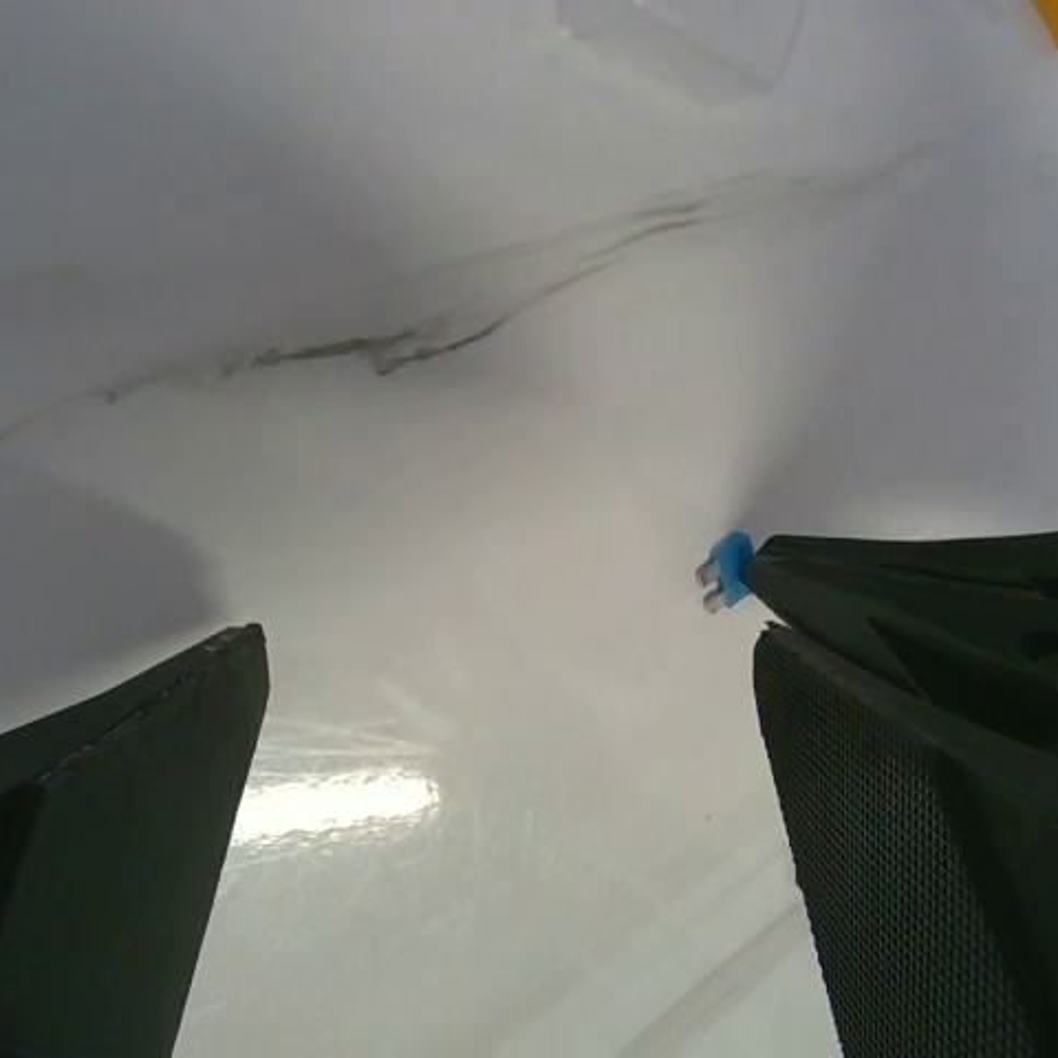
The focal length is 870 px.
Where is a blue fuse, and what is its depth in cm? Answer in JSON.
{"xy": [721, 571], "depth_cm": 24.2}
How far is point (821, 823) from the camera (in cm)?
11.9
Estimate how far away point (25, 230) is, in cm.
12.8
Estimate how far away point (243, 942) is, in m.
0.178
